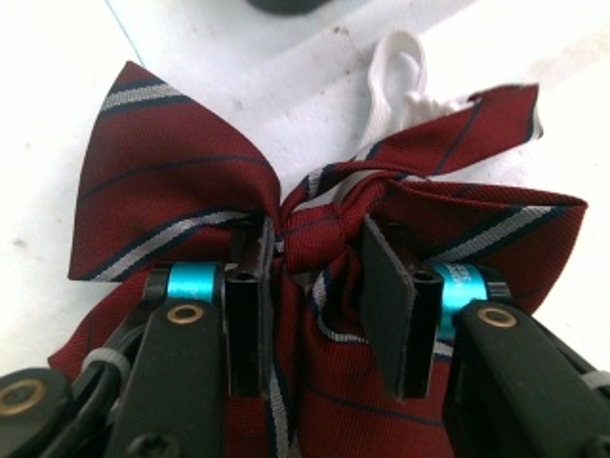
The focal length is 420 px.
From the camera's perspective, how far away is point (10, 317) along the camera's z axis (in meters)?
0.119

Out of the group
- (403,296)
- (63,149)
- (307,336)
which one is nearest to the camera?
(403,296)

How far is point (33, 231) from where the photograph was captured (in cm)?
12.2

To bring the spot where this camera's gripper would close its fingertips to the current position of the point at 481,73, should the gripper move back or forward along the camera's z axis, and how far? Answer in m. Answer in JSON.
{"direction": "forward", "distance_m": 0.021}

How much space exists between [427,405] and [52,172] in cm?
12.4

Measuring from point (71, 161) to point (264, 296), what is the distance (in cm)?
9.0

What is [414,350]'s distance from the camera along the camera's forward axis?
0.072 meters

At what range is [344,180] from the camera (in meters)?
0.104

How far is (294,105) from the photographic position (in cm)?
13.0

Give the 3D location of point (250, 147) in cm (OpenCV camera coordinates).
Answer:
(-1.2, -1.8, 9.3)

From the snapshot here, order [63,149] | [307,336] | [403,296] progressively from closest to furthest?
[403,296], [307,336], [63,149]

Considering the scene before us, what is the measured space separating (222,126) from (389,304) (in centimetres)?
5.1

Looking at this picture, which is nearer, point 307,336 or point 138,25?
point 307,336

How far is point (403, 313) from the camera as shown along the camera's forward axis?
72 mm

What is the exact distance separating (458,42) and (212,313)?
0.391 ft

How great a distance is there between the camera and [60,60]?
0.418 feet

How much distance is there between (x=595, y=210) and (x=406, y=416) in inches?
3.60

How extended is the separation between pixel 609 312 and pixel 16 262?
0.180m

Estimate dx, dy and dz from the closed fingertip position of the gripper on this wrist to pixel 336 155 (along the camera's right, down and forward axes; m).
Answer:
(0.008, -0.030, 0.015)

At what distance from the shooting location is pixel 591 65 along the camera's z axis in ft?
0.450

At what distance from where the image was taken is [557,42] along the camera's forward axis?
0.451 feet

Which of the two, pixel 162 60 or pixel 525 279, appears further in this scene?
pixel 162 60

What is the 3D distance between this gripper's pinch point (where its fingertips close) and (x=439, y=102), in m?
0.058

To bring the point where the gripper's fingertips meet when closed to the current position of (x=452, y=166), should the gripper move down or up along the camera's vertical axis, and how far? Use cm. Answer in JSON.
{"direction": "up", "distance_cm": 2.2}

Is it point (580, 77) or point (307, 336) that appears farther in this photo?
point (580, 77)

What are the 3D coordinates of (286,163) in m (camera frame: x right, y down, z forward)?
(-0.006, -0.020, 0.128)

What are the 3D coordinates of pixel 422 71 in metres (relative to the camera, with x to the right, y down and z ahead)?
(0.036, -0.049, 0.132)
